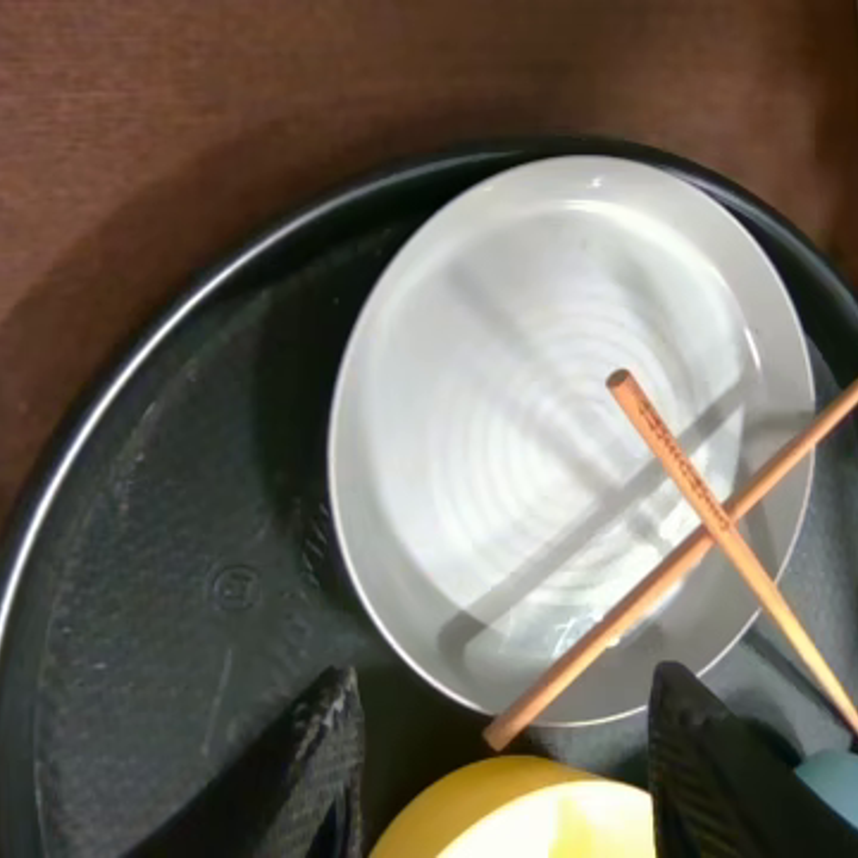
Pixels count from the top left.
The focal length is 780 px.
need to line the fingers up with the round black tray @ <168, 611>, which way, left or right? Left, as far as I can tell.
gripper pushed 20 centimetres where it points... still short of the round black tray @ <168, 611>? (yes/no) No
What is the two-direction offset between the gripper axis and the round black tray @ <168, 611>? The gripper should go 9.6 centimetres left and 6.9 centimetres down.
